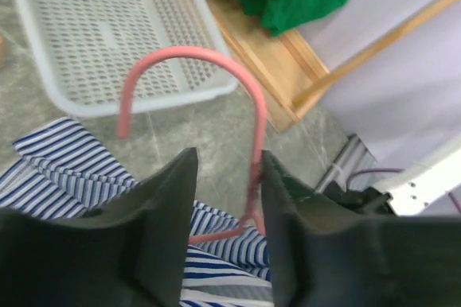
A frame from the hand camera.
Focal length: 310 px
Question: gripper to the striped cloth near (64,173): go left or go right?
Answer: Going by the photo, left.

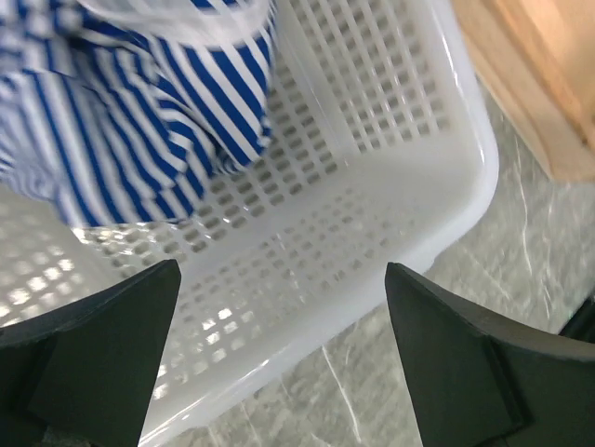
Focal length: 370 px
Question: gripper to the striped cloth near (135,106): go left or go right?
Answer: Going by the photo, left.

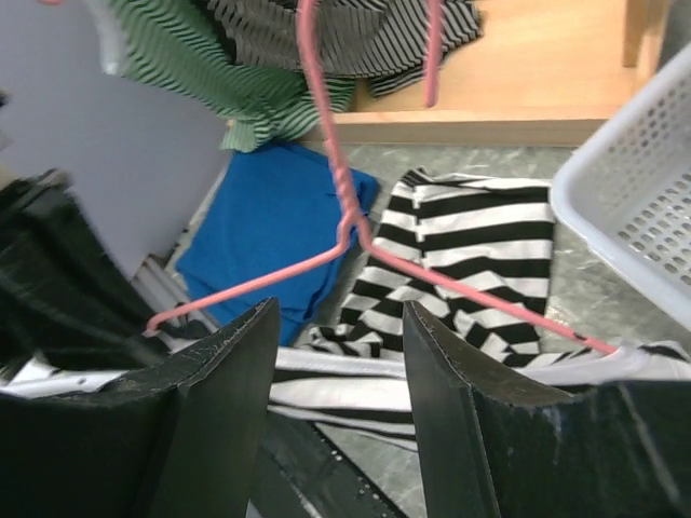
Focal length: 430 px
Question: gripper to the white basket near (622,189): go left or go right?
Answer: Going by the photo, right.

